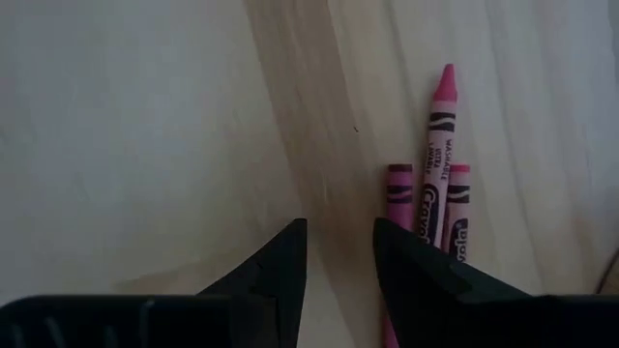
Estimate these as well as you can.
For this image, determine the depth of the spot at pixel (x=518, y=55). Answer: The spot at pixel (x=518, y=55) sits about 12.4 centimeters away.
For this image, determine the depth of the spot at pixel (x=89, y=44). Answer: The spot at pixel (x=89, y=44) sits about 9.7 centimeters away.
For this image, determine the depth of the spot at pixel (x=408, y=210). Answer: The spot at pixel (x=408, y=210) sits about 11.3 centimeters away.
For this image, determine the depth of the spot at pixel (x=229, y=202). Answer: The spot at pixel (x=229, y=202) sits about 10.7 centimeters away.
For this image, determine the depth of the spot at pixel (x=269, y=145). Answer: The spot at pixel (x=269, y=145) sits about 10.9 centimeters away.
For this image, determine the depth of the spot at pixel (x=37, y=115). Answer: The spot at pixel (x=37, y=115) sits about 9.6 centimeters away.
